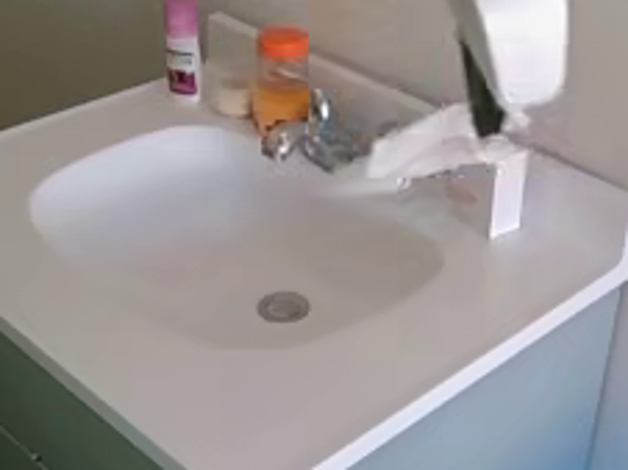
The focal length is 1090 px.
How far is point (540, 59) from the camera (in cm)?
60.4
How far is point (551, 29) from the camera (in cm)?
59.3
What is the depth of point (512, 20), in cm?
58.5
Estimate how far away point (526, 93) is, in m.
0.62
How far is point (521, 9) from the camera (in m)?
0.58
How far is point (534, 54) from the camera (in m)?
0.60
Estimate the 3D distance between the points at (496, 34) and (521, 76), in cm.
3.1
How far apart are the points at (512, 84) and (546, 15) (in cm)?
4.3
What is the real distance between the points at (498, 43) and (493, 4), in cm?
2.1
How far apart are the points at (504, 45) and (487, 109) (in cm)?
14.4
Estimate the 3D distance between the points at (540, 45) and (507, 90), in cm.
3.1
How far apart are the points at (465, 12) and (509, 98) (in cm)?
6.9
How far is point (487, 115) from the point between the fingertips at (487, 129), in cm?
2.4
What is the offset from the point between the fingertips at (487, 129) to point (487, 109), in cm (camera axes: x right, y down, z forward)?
-0.2, -0.8, -2.8
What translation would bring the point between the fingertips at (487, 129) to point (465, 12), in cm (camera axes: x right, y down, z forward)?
-2.3, -5.0, -11.6
